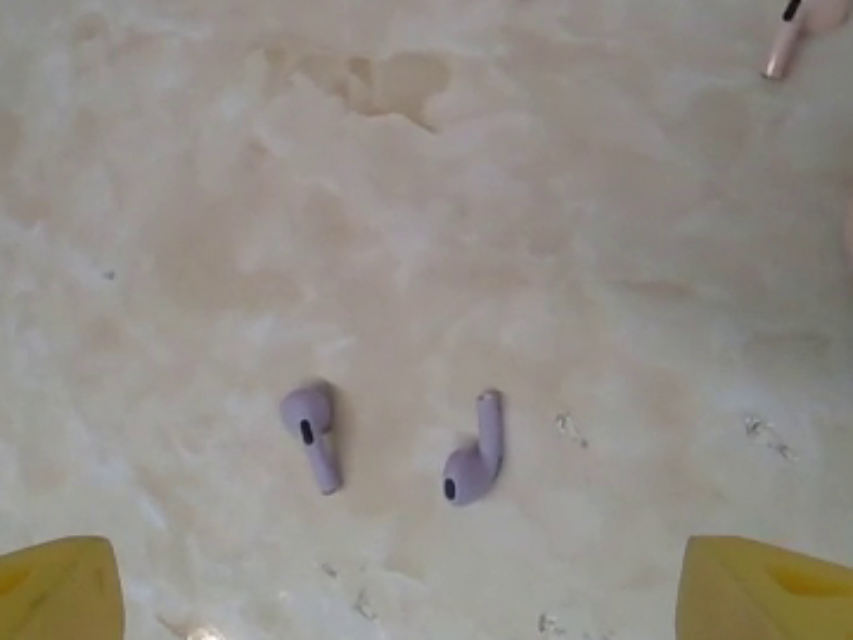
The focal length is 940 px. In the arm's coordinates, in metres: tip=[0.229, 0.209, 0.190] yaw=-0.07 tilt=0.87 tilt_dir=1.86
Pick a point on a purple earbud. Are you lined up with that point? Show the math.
Purple earbud: pixel (470, 475)
Spot straight below the gripper: (658, 571)
Gap right in the image ~ -0.047 m
Gap up in the image ~ 0.027 m
Image right, in the arm's axes = (cos(yaw), sin(yaw)) = (cos(-0.07), sin(-0.07)) = (0.998, -0.070)
Image up, in the arm's axes = (-sin(yaw), cos(yaw)) = (0.070, 0.998)
Move = gap right * image right + gap up * image up = -0.047 * (0.998, -0.070) + 0.027 * (0.070, 0.998) = (-0.045, 0.030) m
New position = tip + move = (0.229, 0.209) + (-0.045, 0.030) = (0.184, 0.239) m
Distance to move = sqrt((-0.045)**2 + 0.030**2) = 0.054 m
Lined up (within 0.02 m)? 0.054 >= 0.02, so no
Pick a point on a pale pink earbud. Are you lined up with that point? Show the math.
Pale pink earbud: pixel (823, 1)
Spot straight below the gripper: (658, 571)
Gap right in the image ~ 0.064 m
Gap up in the image ~ 0.153 m
Image right, in the arm's axes = (cos(yaw), sin(yaw)) = (cos(-0.07), sin(-0.07)) = (0.998, -0.070)
Image up, in the arm's axes = (-sin(yaw), cos(yaw)) = (0.070, 0.998)
Move = gap right * image right + gap up * image up = 0.064 * (0.998, -0.070) + 0.153 * (0.070, 0.998) = (0.075, 0.148) m
New position = tip + move = (0.229, 0.209) + (0.075, 0.148) = (0.304, 0.357) m
Distance to move = sqrt(0.075**2 + 0.148**2) = 0.166 m
Lined up (within 0.02 m)? 0.166 >= 0.02, so no
